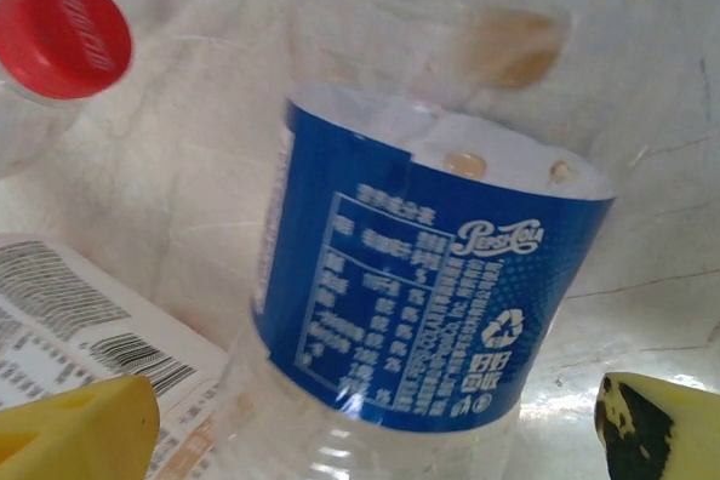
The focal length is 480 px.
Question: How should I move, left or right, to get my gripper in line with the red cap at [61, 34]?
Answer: left

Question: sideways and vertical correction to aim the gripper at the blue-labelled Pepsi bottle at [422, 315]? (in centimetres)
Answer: 0.6 cm right, then 3.2 cm up

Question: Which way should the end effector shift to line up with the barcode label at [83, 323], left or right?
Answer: left

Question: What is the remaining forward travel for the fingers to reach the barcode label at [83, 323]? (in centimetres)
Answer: 4.6 cm

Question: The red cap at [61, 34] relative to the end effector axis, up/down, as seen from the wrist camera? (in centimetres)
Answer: 6.2 cm up

